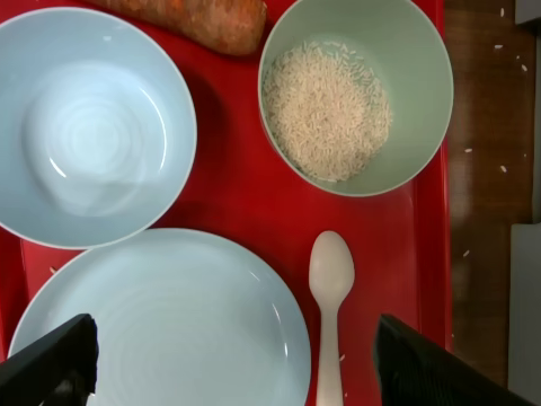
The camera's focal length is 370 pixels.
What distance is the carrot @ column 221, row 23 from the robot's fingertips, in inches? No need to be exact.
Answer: 7
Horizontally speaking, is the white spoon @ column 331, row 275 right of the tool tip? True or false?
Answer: true
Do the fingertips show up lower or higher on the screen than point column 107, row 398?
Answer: higher
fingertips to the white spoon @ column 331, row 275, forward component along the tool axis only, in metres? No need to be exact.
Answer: 0.13
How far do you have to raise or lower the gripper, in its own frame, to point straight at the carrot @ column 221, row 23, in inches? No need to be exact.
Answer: up: 3
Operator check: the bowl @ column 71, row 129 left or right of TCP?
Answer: left
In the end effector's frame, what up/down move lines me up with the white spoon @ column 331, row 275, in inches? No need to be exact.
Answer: down: 3
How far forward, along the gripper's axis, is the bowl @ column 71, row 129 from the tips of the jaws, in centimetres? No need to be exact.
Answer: 15
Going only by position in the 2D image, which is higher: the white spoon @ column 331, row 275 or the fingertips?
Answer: the white spoon @ column 331, row 275
